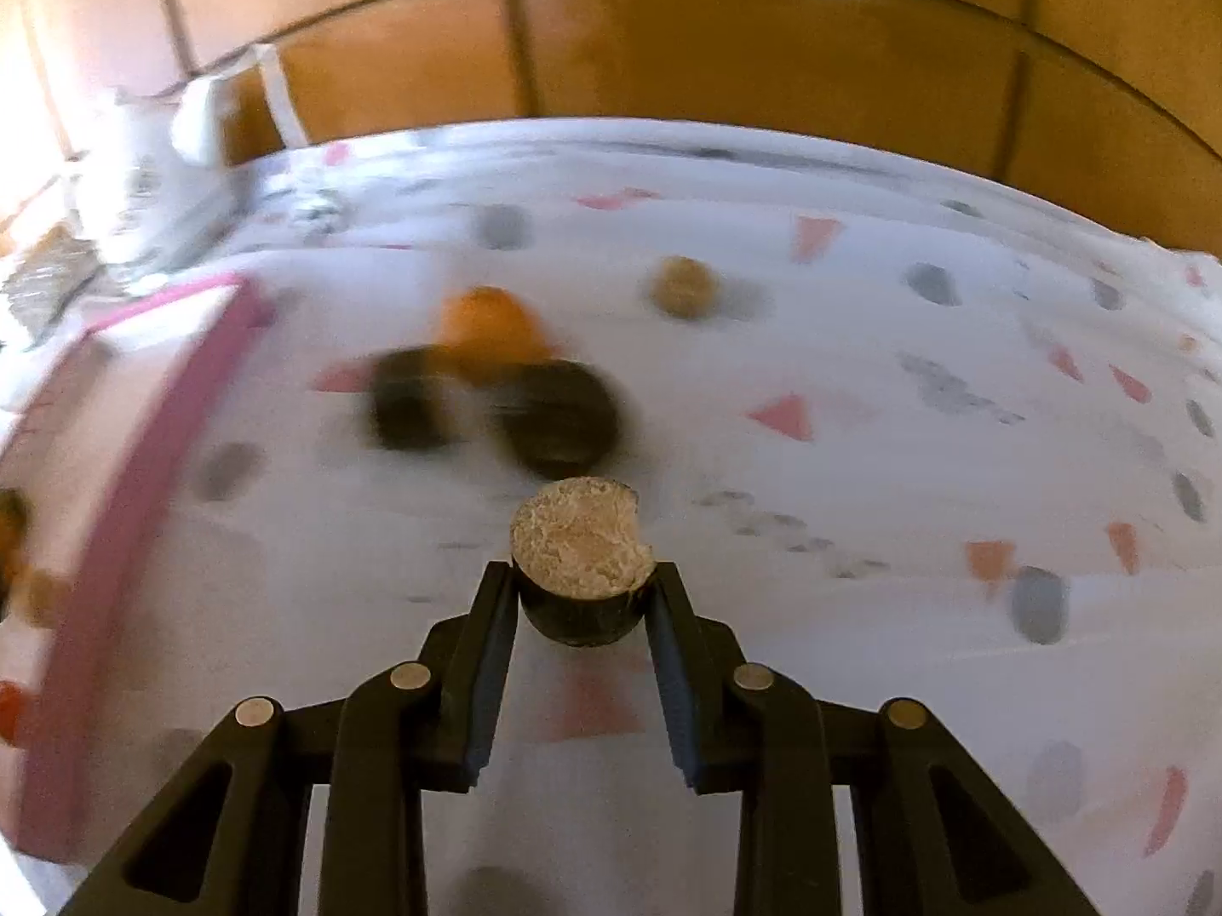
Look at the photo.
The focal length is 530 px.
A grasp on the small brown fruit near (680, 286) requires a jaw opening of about 2.9 centimetres.
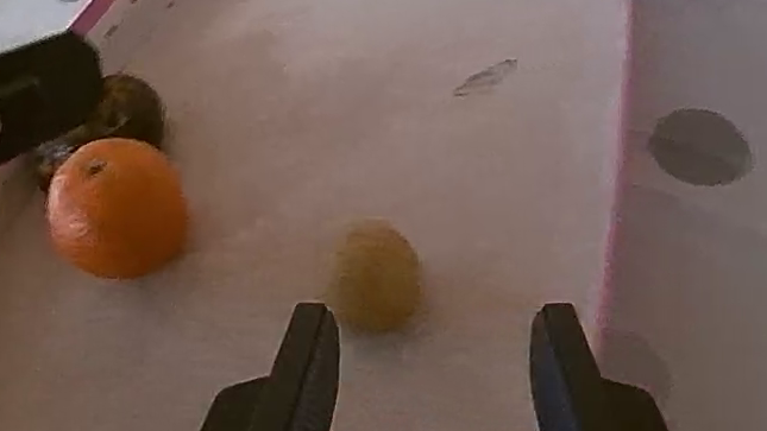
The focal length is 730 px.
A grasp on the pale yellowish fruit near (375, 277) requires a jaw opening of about 2.1 centimetres.
